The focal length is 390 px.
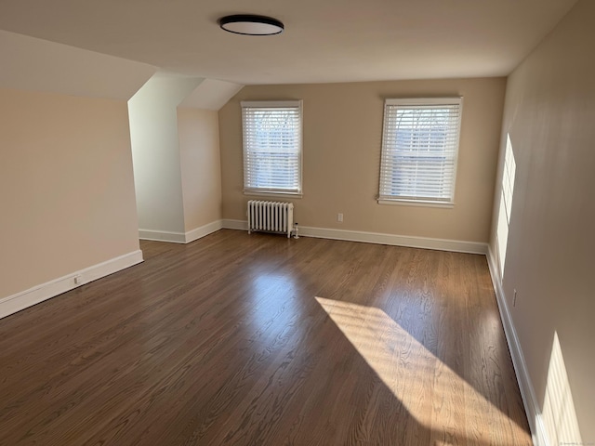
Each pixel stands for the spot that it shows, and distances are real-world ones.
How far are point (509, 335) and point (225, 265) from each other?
3048mm

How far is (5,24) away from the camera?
2.45m

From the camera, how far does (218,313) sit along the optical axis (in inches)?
134

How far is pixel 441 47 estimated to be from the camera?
304 centimetres

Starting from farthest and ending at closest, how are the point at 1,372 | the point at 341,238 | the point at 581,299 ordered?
the point at 341,238 → the point at 1,372 → the point at 581,299

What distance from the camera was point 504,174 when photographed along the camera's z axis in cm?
409

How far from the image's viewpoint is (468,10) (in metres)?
2.10

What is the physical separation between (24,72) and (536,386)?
165 inches

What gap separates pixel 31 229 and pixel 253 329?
222cm

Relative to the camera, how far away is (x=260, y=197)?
20.3 ft

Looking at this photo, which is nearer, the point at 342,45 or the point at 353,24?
the point at 353,24

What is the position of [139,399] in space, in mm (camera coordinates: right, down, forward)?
(-938, 1049, 2309)

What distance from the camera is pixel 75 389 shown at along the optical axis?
239 centimetres

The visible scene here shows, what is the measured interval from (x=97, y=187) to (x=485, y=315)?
4.04 metres

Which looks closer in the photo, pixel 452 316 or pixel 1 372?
pixel 1 372

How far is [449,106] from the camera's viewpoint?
4906 mm

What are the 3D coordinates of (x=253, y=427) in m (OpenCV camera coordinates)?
(-0.24, 1.11, 2.09)

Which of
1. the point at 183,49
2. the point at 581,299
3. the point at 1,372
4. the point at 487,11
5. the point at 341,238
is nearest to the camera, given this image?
the point at 581,299

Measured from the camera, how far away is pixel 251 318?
3326 mm

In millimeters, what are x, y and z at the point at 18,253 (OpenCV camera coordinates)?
(-2442, 264, 3389)

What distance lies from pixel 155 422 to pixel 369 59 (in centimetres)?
327

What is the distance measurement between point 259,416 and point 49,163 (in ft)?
9.94
